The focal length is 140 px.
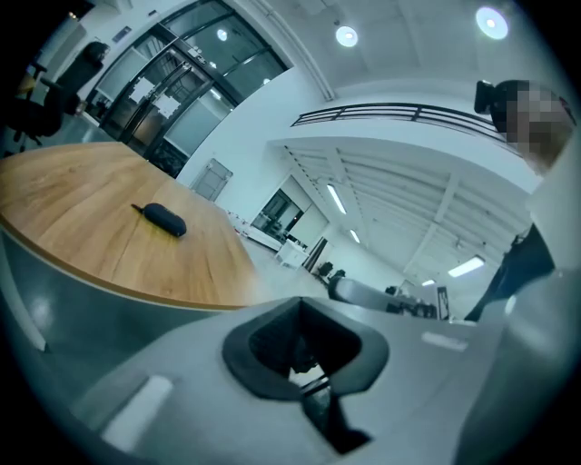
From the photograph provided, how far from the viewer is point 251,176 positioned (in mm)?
3223

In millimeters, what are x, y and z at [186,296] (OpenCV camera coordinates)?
(-243, 144, 236)

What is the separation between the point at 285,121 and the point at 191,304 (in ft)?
13.178

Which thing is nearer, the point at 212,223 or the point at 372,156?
the point at 212,223

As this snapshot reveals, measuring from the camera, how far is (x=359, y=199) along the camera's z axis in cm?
287.9

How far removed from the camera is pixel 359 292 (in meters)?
0.130

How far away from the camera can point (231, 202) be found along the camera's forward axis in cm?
322.2

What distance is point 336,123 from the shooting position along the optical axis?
1.760 metres

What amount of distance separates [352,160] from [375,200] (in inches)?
37.17

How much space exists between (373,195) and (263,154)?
2.716m

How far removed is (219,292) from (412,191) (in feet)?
7.783

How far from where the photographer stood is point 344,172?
2.351m

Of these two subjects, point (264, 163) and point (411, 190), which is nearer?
point (411, 190)

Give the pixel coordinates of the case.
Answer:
(162,220)

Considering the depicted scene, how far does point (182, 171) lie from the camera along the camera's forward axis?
2.347 metres

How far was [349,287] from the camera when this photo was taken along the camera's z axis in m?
0.136

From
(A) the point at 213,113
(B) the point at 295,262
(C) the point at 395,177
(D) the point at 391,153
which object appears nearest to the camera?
(D) the point at 391,153

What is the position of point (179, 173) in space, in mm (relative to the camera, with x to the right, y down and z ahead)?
(-2587, -1279, 2330)
